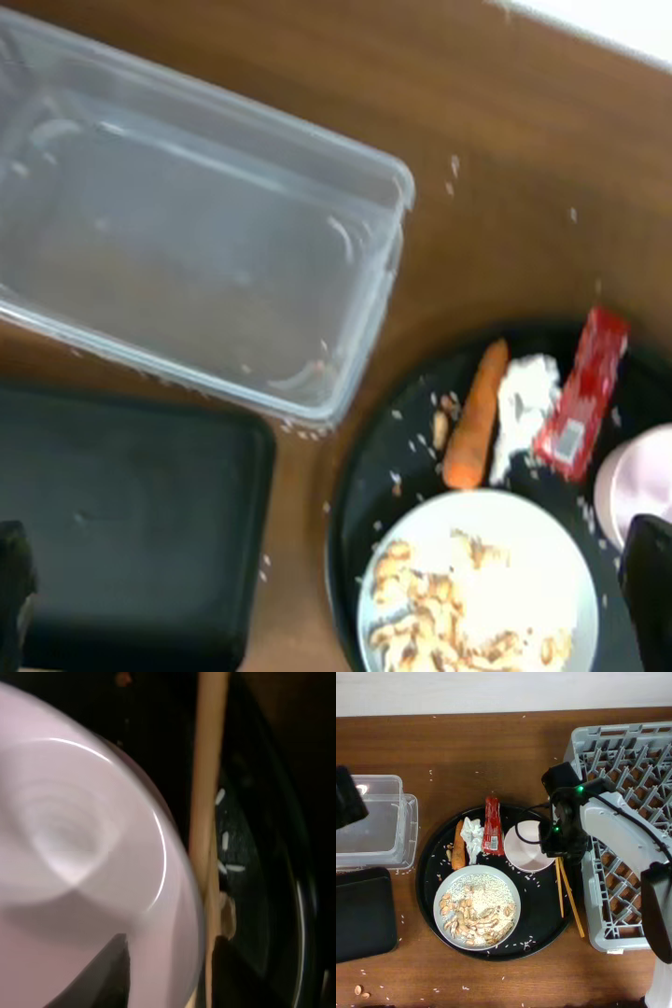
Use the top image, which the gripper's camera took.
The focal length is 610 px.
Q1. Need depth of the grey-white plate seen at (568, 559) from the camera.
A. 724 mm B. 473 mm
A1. B. 473 mm

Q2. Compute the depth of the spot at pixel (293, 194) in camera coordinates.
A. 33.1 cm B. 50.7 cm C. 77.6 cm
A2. B. 50.7 cm

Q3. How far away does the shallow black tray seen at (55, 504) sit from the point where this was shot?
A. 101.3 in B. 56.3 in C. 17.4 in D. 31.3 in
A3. C. 17.4 in

